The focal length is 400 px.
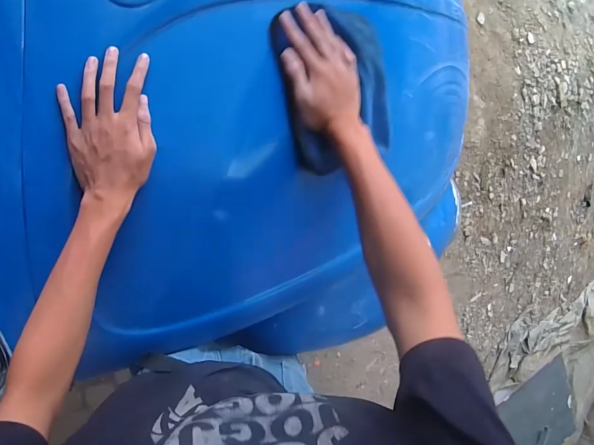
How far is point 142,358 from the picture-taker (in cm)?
53.1

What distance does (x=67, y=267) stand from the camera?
1.149 feet

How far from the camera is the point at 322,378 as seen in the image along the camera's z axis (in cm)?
175.2

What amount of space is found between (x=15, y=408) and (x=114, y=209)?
0.776 ft

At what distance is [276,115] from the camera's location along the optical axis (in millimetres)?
496

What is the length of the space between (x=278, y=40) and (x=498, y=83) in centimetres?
173.4

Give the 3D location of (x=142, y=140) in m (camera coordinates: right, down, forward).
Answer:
(-0.167, -0.089, 0.402)

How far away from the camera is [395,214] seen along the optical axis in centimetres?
41.7

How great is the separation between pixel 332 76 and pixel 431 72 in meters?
0.29

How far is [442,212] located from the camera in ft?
3.29

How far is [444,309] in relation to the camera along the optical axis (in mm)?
350

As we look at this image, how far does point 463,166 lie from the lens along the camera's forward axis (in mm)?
1768

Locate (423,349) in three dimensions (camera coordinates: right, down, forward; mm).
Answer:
(112, 112, 323)

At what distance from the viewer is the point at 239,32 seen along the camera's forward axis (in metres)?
0.44

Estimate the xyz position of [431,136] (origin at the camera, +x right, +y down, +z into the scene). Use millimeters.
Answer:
(261, -156, 717)

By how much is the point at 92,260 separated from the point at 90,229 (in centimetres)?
3.3
